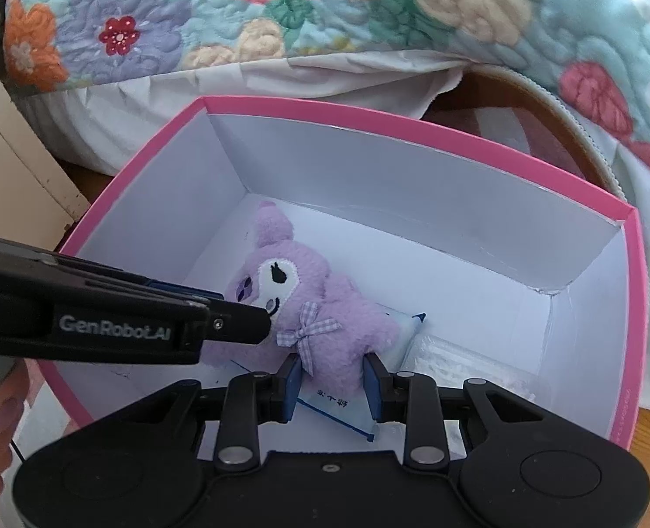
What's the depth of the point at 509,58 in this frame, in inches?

About 4.9 inches.

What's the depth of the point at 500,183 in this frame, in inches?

About 5.6 inches.

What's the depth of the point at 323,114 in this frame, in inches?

About 6.5 inches.

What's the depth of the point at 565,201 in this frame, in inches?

About 4.9 inches.

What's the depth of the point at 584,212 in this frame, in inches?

About 4.7 inches.

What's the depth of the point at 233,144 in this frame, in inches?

About 8.9 inches.

